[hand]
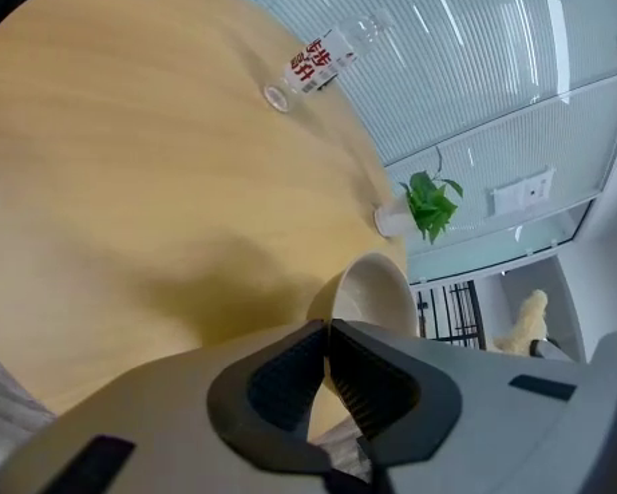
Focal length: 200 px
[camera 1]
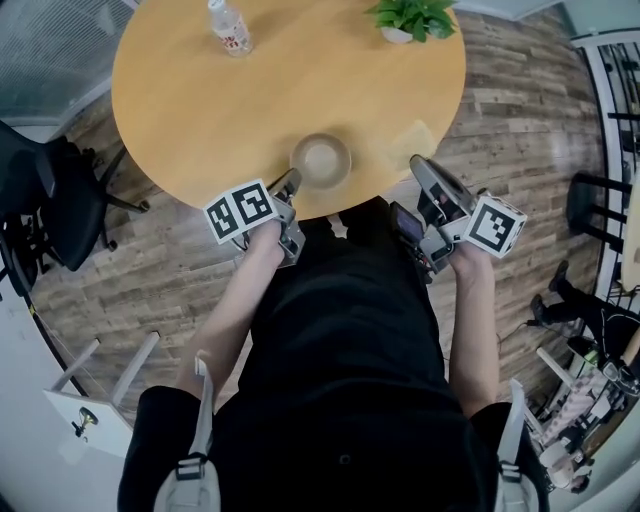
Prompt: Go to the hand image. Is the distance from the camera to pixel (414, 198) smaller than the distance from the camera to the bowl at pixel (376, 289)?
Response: No.

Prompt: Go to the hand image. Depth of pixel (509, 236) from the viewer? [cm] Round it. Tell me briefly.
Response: Close to 120cm.

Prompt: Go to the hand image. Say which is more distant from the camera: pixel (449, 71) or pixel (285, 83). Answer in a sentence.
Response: I'd go with pixel (449, 71).

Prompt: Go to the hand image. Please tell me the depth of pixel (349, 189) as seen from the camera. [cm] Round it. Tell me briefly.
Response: Close to 42cm.

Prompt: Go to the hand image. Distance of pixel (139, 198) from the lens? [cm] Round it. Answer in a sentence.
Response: It's about 14cm away.

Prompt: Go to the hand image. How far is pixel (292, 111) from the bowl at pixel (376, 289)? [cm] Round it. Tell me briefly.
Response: Estimated: 34cm.

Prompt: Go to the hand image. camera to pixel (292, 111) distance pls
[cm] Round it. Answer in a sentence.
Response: Pixel (292, 111) sits about 33cm away.

